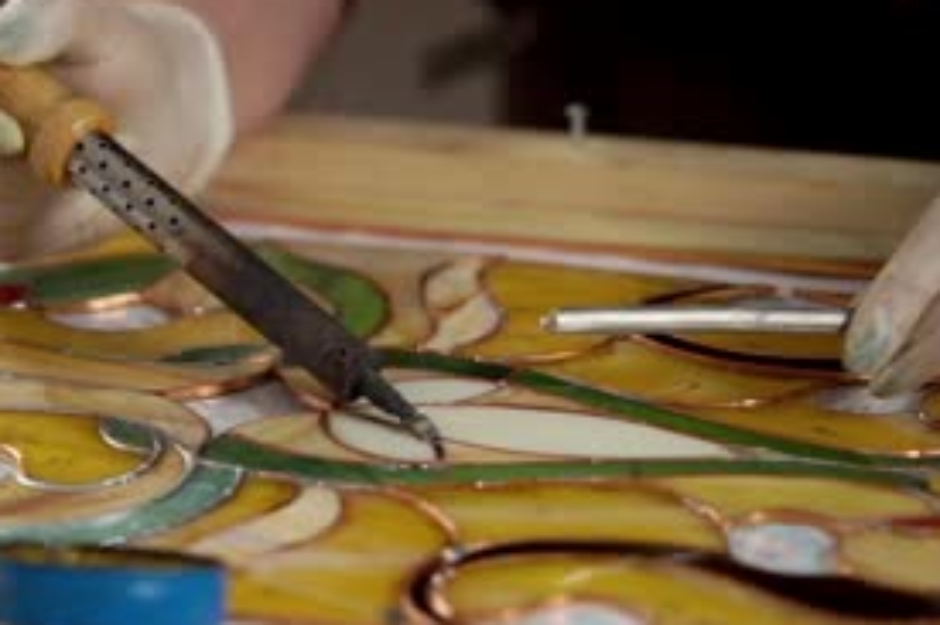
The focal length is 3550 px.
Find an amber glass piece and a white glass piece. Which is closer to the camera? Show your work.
Amber glass piece: at (716, 623), depth ≈ 101.9 cm
White glass piece: at (521, 435), depth ≈ 114.9 cm
Depths: 101.9 < 114.9
Closer to the camera: amber glass piece
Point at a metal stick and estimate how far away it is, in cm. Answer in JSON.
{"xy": [695, 319], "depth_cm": 123.2}
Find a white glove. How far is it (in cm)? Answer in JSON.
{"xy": [90, 63], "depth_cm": 128.5}
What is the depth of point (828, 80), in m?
1.66
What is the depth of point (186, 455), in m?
1.13
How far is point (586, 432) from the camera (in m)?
1.15
